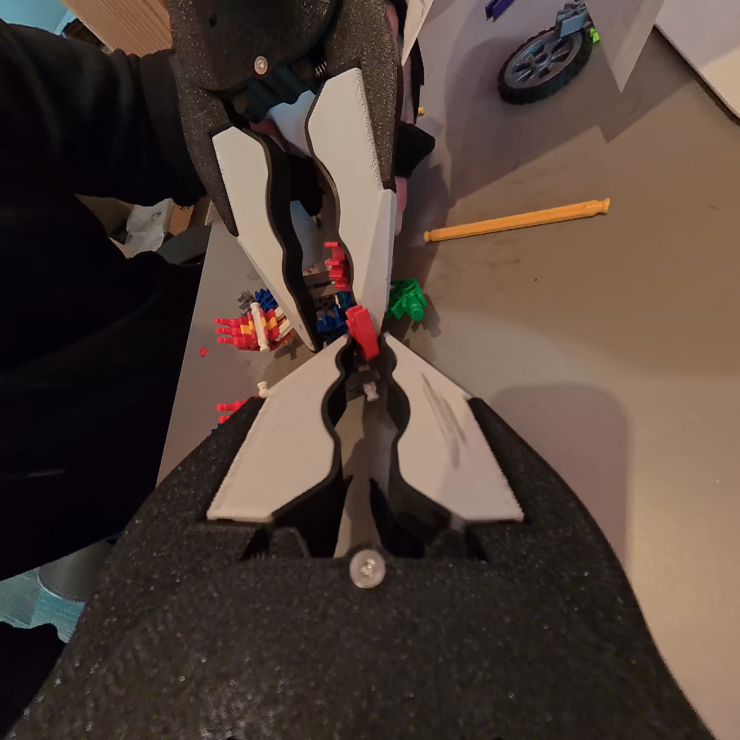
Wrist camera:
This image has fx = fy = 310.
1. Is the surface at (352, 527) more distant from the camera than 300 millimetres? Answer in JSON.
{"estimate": false}
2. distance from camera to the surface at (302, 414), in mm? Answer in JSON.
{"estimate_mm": 88}
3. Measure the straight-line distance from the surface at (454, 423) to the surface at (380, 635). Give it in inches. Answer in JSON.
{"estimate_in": 2}
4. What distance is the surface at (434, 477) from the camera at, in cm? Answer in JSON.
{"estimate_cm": 7}
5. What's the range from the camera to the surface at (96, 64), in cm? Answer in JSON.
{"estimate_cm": 27}
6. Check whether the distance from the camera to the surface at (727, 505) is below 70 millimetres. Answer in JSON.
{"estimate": false}
